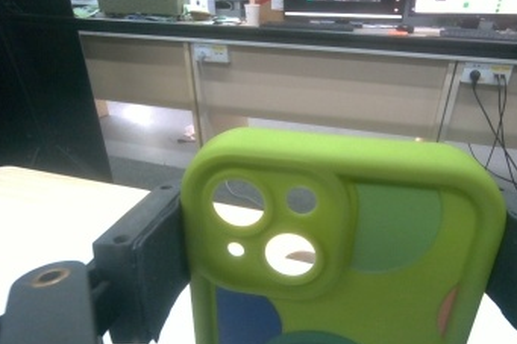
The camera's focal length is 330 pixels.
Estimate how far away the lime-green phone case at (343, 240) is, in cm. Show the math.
True size ≈ 6.9 cm
Endpoints: (187, 240), (499, 240)
Size in the image = 499 − 187 = 312 px
Distance = focal length × true size ÷ size in the image = 330 × 6.9 ÷ 312 = 7.3 cm
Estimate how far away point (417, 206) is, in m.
0.07
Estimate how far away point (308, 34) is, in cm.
96.8
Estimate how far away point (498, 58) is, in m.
0.95
